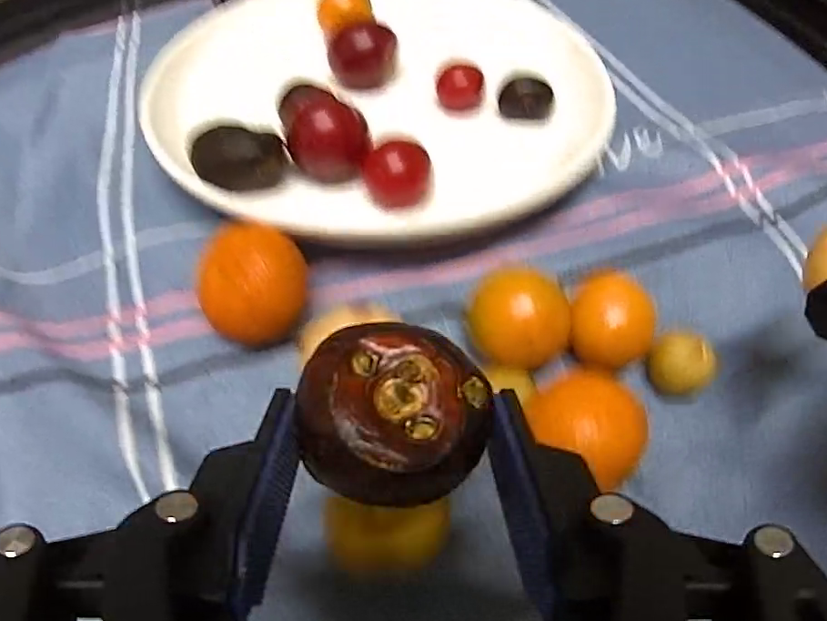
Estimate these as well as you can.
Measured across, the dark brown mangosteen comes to 3.9 cm.
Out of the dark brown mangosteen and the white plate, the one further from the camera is the white plate.
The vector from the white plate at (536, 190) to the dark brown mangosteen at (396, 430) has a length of 14.3 cm.
